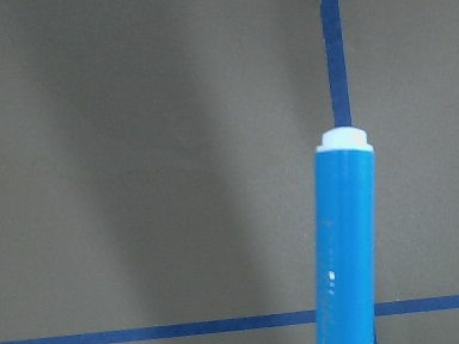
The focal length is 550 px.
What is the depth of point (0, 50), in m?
0.310
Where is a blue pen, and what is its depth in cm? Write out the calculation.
Position in the image: (346, 153)
Edges: (317, 319), (372, 319)
Size in the image = 372 - 317 = 55 px
Physical size: about 1.3 cm
Depth = focal length * physical size / size in the image = 550 * 1.3 / 55 = 13.0 cm
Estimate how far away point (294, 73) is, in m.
0.307
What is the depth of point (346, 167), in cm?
12.5
